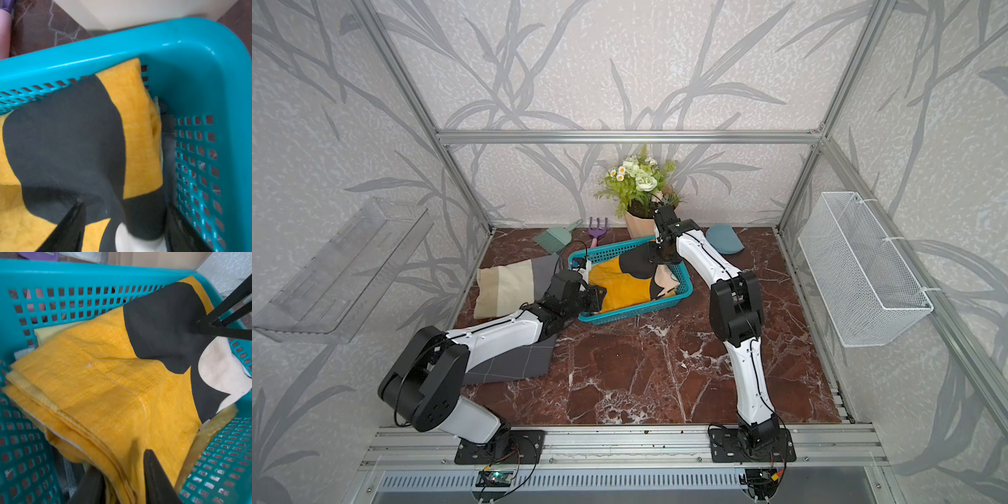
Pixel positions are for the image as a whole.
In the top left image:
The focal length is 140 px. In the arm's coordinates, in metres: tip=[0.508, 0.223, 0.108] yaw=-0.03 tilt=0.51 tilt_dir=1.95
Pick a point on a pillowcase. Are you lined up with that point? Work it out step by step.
Pillowcase: at (68, 130)
Where the gripper would land: (140, 167)
Gap right in the image ≈ -0.050 m
Gap up in the image ≈ 0.048 m
Image right, in the arm's axes = (cos(yaw), sin(yaw)) = (cos(-0.03), sin(-0.03)) = (1.000, -0.030)
Image up, in the arm's axes = (-sin(yaw), cos(yaw)) = (0.030, 1.000)
Move = gap right * image right + gap up * image up = -0.050 * (1.000, -0.030) + 0.048 * (0.030, 1.000) = (-0.049, 0.050) m
Goal = tip + move = (0.508, 0.223) + (-0.049, 0.050) = (0.459, 0.273) m
Distance to move = sqrt((-0.049)^2 + 0.050^2) = 0.070 m
Lined up (within 0.02 m)? 0.070 >= 0.02, so no
